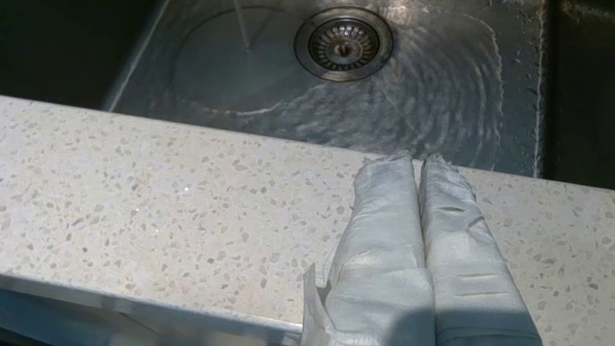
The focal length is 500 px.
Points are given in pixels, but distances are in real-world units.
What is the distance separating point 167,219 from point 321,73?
0.358 metres

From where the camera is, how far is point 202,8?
2.204 ft

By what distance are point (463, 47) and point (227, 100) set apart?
10.90 inches

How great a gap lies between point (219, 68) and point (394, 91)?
0.673 ft

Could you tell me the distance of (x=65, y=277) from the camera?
248 millimetres

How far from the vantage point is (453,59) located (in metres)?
0.568

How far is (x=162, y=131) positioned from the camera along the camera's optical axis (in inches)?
11.49

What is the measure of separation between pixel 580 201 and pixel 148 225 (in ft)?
0.718

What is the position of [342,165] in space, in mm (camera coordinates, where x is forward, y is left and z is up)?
(270, -19, 4)

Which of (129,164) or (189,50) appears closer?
(129,164)

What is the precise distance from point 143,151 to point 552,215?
218 millimetres

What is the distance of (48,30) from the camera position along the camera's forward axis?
497 mm

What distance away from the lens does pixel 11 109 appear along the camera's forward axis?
30.6 cm

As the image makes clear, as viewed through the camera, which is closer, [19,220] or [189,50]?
[19,220]

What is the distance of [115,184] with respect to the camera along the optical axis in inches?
10.88

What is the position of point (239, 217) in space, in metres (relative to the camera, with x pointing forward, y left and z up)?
(0.260, 0.033, -0.023)

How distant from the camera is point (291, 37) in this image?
62.3 centimetres

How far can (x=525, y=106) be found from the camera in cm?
51.7

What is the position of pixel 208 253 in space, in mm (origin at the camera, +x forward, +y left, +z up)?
(250, 47, -39)

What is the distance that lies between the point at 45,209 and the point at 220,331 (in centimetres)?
10.8

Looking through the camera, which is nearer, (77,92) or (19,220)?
(19,220)
